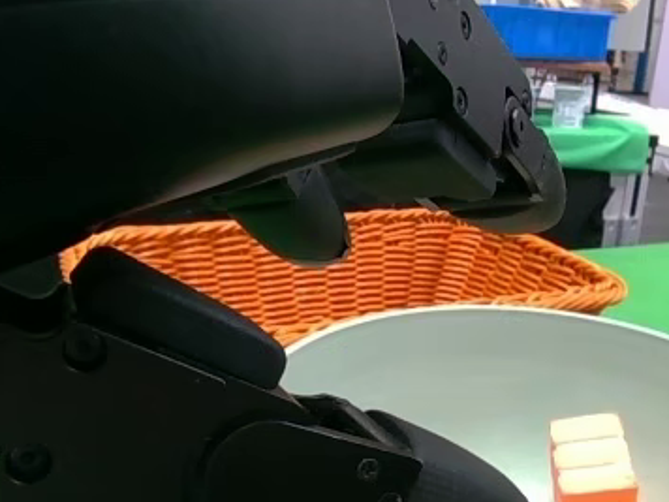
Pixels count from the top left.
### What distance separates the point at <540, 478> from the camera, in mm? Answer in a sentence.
The camera sees the point at <540, 478> at a depth of 325 mm.

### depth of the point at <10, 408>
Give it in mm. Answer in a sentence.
The estimated depth of the point at <10, 408> from the camera is 95 mm.

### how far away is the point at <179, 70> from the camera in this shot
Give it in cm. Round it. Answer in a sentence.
Along the camera's viewing axis, the point at <179, 70> is 8 cm out.

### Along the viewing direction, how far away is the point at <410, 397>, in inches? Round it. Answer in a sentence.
The point at <410, 397> lies at roughly 13 in from the camera.

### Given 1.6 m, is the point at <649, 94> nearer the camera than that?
no

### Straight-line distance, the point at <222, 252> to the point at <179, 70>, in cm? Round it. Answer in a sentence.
A string stretched from the point at <222, 252> to the point at <179, 70> would measure 42 cm.

